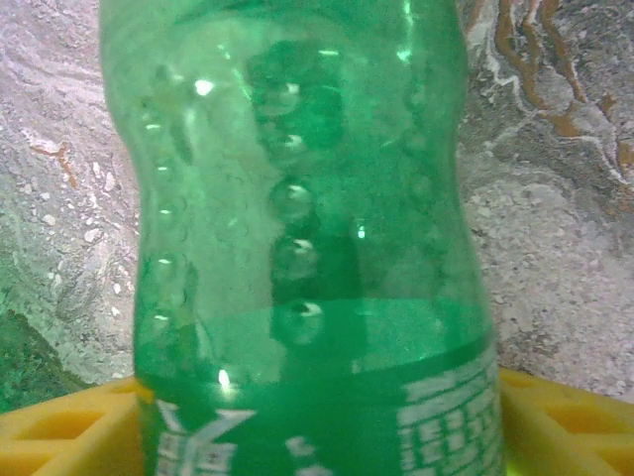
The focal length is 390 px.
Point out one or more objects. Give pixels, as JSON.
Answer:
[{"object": "green bottle", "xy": [297, 248]}]

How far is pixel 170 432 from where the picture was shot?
6.1 cm

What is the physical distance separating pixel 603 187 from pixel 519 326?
0.126ft

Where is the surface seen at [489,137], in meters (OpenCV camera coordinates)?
(0.043, -0.025, 0.096)

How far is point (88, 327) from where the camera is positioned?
11.6 centimetres

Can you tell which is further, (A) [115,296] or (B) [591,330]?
(A) [115,296]

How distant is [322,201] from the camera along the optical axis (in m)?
0.074

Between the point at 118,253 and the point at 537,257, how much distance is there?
0.377 feet

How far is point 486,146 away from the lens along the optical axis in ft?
0.315

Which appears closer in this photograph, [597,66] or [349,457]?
[349,457]

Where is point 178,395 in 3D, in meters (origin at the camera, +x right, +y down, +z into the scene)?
(-0.022, 0.025, 0.061)

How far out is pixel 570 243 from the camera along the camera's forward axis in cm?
9.2

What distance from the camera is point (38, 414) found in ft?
0.225

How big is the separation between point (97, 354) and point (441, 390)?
0.337ft

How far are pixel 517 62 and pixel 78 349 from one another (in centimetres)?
14.6

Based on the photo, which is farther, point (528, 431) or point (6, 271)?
point (6, 271)

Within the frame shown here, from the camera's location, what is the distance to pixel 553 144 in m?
0.093

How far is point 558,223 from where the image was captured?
0.305 ft
